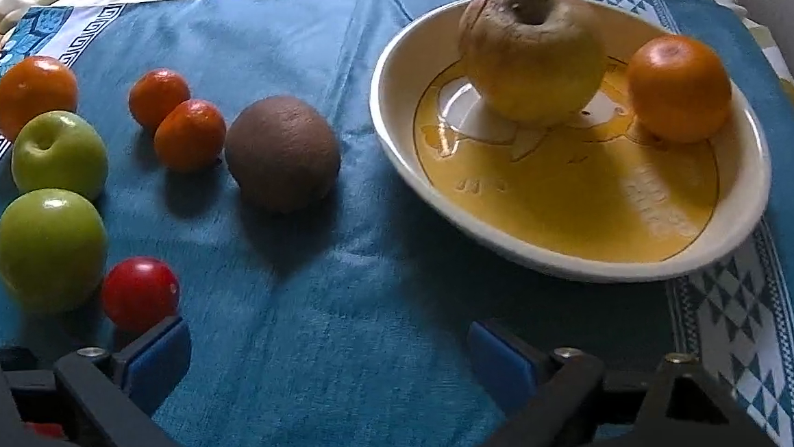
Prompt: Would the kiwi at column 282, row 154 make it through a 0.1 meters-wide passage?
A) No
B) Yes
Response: B) Yes

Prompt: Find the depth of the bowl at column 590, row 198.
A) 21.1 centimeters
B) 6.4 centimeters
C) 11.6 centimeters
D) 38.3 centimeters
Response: A) 21.1 centimeters

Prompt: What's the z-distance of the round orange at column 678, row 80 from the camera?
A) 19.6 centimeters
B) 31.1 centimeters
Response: A) 19.6 centimeters

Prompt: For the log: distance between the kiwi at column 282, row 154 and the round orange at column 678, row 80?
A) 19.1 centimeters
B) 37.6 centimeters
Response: A) 19.1 centimeters

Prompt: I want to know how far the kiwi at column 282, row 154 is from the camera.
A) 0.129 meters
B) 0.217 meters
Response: B) 0.217 meters

